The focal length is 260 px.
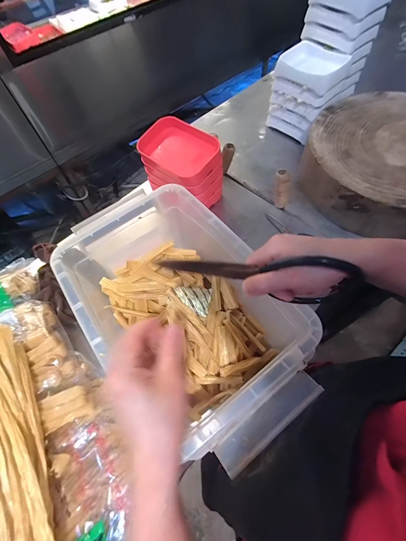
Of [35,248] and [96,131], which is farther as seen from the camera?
[96,131]

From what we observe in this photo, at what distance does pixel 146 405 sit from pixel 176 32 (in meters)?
1.321

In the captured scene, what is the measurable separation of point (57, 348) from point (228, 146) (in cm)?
57.1

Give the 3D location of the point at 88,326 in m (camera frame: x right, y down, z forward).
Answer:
(-0.162, 0.080, 0.372)

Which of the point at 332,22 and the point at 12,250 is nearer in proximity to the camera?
the point at 332,22

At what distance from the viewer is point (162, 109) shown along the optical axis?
129.9cm

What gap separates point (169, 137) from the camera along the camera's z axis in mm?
615

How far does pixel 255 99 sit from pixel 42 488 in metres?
1.016

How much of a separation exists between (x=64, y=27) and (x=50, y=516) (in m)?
1.682

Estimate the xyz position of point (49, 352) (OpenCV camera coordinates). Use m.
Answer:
(-0.260, 0.139, 0.448)

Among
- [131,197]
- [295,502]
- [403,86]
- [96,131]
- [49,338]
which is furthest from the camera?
[96,131]

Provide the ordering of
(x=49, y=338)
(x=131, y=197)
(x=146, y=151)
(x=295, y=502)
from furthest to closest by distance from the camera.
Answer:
(x=146, y=151)
(x=131, y=197)
(x=49, y=338)
(x=295, y=502)

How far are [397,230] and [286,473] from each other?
0.555m

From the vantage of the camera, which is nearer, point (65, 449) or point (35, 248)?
point (65, 449)

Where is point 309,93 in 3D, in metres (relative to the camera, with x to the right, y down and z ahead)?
(0.260, -0.429, 0.641)

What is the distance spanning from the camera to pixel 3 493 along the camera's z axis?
34.9 centimetres

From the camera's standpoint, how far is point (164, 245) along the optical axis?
55.7cm

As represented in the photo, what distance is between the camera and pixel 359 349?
121.3 cm

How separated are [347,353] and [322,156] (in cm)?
98.6

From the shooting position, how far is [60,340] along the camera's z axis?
0.477 m

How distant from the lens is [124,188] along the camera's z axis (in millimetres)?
1612

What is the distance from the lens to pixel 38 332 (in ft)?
1.523

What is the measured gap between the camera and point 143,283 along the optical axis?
1.658 ft
